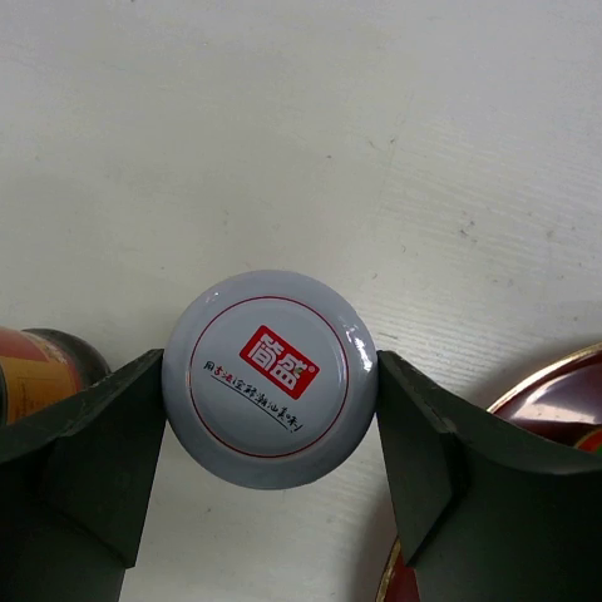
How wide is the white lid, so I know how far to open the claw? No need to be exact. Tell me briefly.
Edge to edge, the white lid spans 2 inches.
